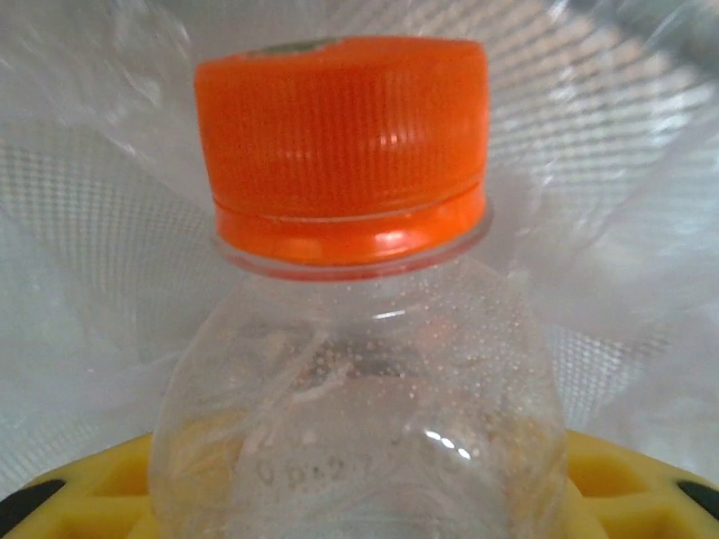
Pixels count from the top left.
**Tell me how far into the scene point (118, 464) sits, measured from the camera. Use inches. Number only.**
2.7

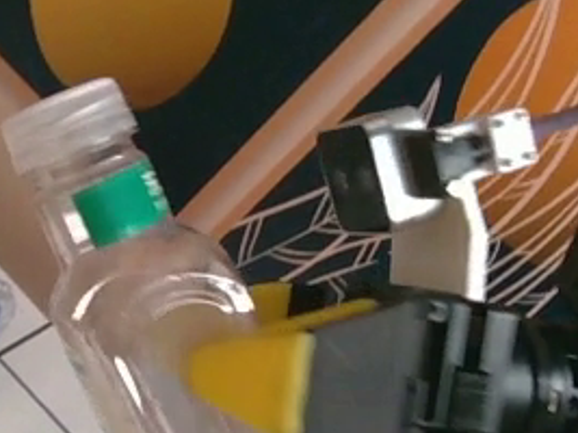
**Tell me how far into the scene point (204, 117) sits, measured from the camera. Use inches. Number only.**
28.5

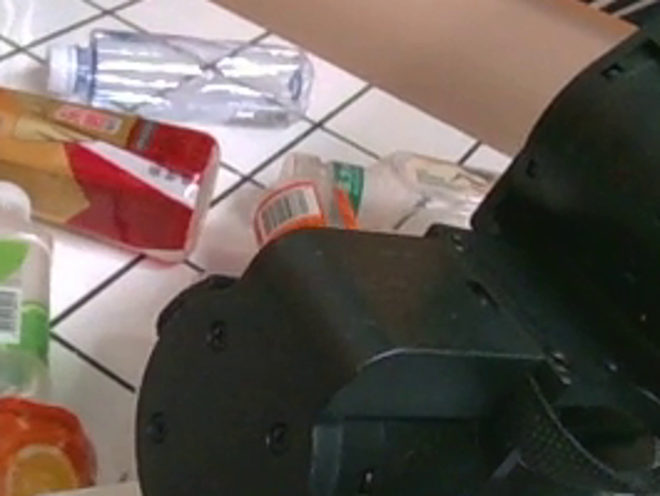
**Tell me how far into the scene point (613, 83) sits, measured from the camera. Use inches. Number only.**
8.6

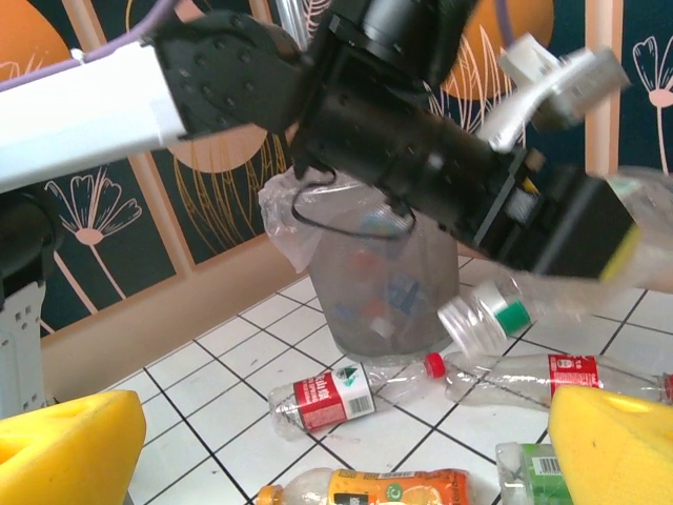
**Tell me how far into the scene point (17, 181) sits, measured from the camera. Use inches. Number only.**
10.4

